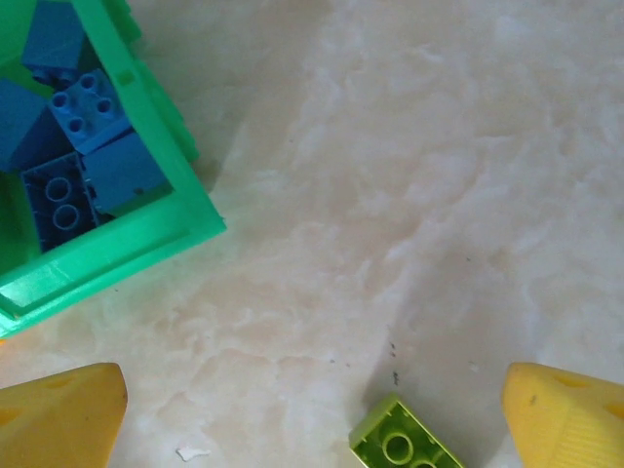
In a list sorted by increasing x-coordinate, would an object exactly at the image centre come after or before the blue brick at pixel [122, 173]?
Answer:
after
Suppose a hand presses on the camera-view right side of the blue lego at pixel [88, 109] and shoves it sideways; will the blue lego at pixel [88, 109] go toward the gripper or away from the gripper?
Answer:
away from the gripper
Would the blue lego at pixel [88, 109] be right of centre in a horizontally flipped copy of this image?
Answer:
yes
